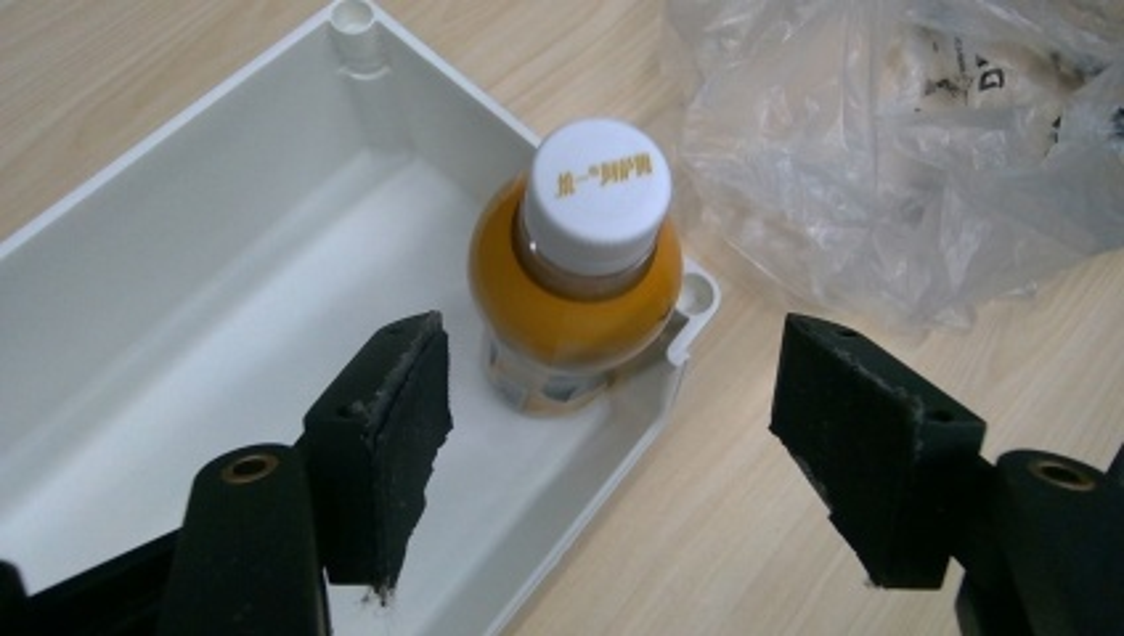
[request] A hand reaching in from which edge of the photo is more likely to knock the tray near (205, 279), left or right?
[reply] Left
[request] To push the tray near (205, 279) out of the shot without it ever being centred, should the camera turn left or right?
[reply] Right
